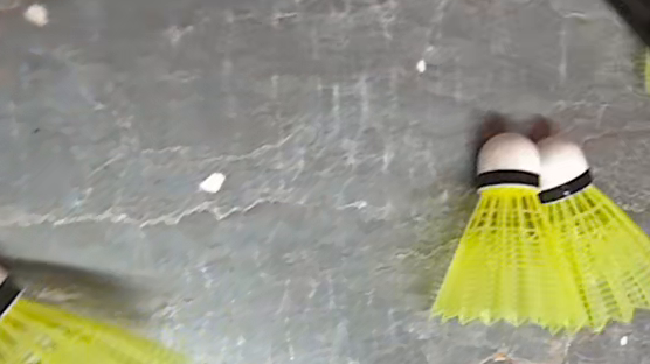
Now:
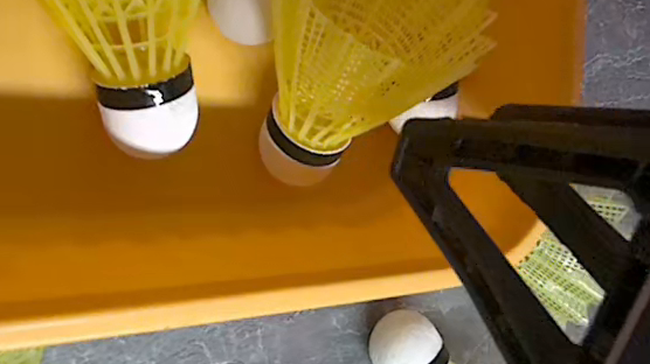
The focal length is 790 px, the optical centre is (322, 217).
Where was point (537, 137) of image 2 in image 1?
moved
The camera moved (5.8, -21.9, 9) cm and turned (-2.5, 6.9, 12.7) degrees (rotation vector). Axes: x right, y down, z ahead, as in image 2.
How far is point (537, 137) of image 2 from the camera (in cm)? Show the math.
Match in image 1: it moved, so can't triangulate
Depth ≈ 16.3 cm
